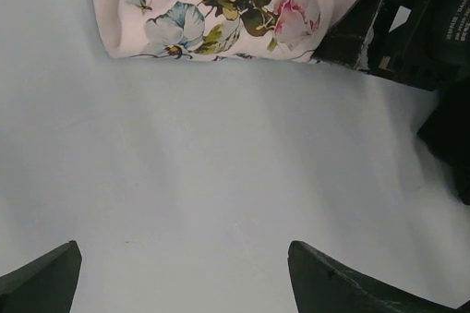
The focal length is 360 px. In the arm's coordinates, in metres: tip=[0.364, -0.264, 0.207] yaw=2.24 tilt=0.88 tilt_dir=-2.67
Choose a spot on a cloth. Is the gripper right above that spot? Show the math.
Cloth: at (176, 20)
Where the gripper would land: (136, 222)
Error right in the image ≈ 0.026 m
Error up in the image ≈ 0.160 m
Image right, in the arm's axes = (cos(yaw), sin(yaw)) = (cos(2.24), sin(2.24)) = (-0.620, 0.784)
Image up, in the arm's axes = (-sin(yaw), cos(yaw)) = (-0.784, -0.620)
Move = error right · image right + error up · image up = 0.026 · (-0.620, 0.784) + 0.160 · (-0.784, -0.620) = (-0.142, -0.079) m
New position = tip + move = (0.364, -0.264) + (-0.142, -0.079) = (0.222, -0.343) m
Length of the move = √((-0.142)² + (-0.079)²) = 0.162 m
Lined up (within 0.02 m)? 0.162 ≥ 0.02, so no
